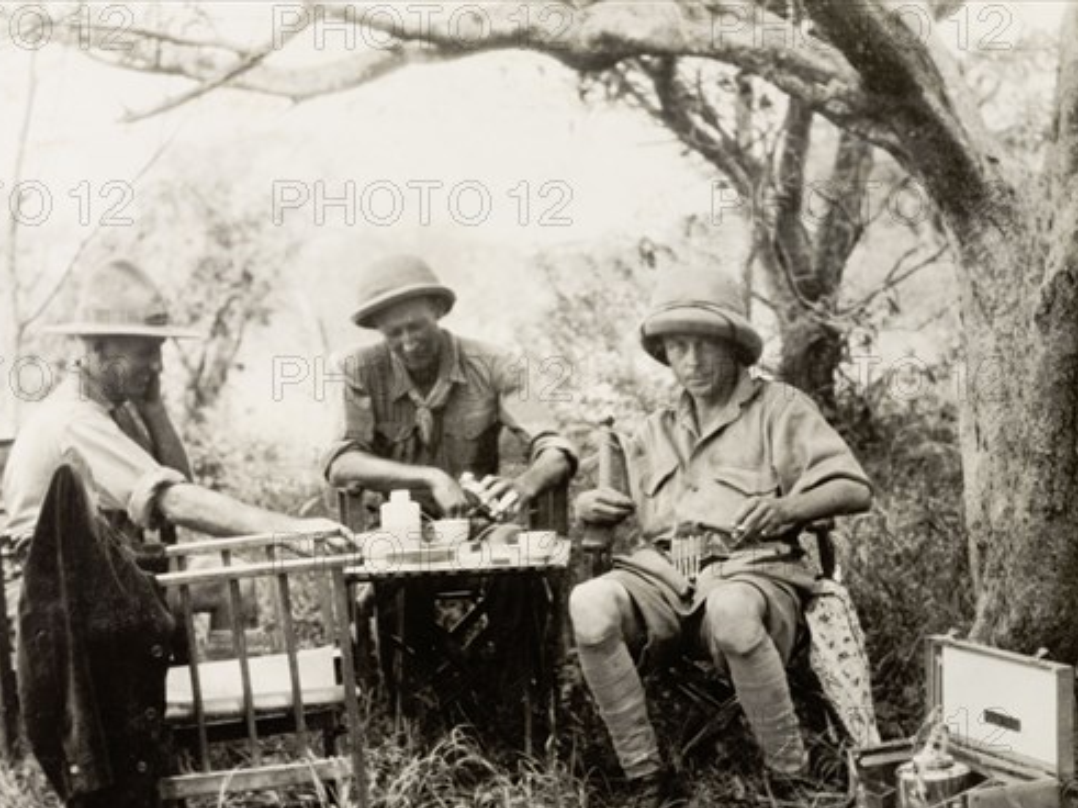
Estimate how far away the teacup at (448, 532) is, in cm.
523.4
